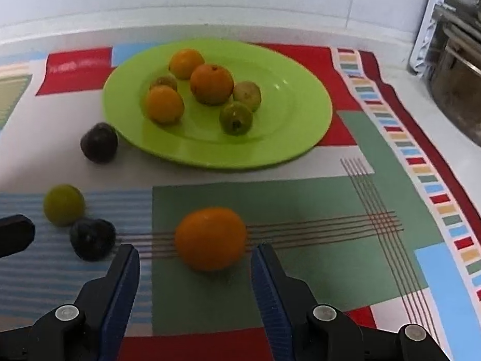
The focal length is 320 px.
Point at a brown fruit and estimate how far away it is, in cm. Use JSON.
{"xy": [211, 82], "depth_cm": 27.9}
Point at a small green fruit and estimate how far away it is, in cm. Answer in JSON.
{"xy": [235, 117], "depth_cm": 25.1}
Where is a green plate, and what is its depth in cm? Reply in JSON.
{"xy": [292, 120], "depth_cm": 27.2}
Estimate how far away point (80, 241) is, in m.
0.175
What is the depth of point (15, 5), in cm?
32.2
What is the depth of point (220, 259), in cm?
16.3
